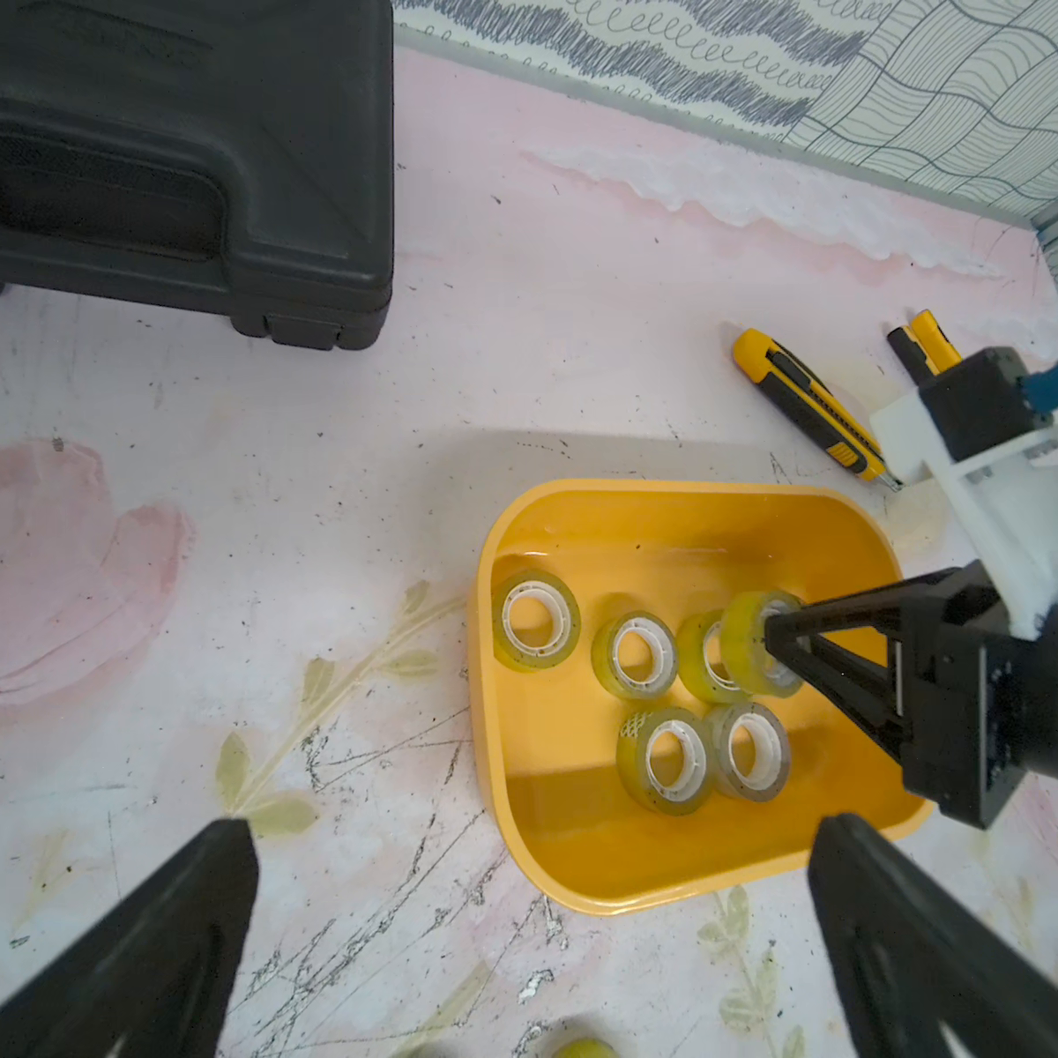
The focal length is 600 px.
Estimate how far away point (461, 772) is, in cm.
27.7
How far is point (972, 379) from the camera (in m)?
0.21
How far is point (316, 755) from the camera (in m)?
0.26
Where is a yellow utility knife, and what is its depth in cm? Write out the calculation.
Position in the image: (807, 403)
Edge pixels: (739, 337), (883, 473)
Size in pixels = sqrt((883 - 739)**2 + (473 - 337)**2) = 198 px
Real size ~ 13.7 cm
Distance from the camera = focal length * real size / size in pixels = 600 * 13.7 / 198 = 41.5 cm
